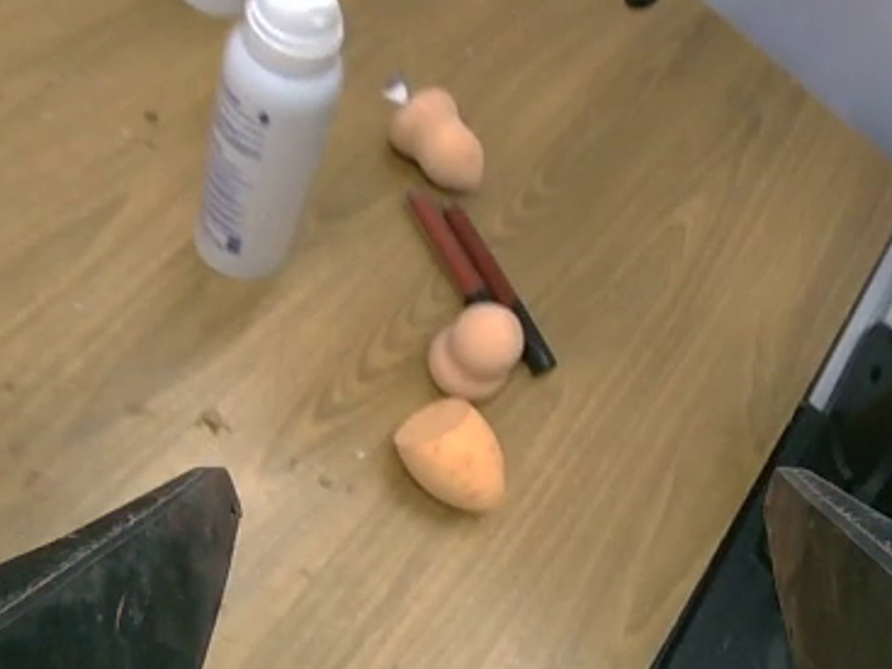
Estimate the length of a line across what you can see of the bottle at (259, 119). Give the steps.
Physical size ≈ 4.2 cm
Endpoints: (214, 111), (327, 131)
Apparent size = √((327 − 214)² + (131 − 111)²) = 115 px
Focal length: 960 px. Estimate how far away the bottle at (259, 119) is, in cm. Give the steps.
Distance from the camera = focal length × physical size / apparent size = 960 × 4.2 / 115 = 35.1 cm
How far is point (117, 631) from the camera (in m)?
0.110
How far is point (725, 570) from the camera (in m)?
0.474
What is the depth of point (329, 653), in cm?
37.9
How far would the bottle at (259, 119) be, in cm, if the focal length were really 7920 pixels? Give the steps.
Distance from the camera = focal length × physical size / apparent size = 7920 × 4.2 / 115 = 289.3 cm
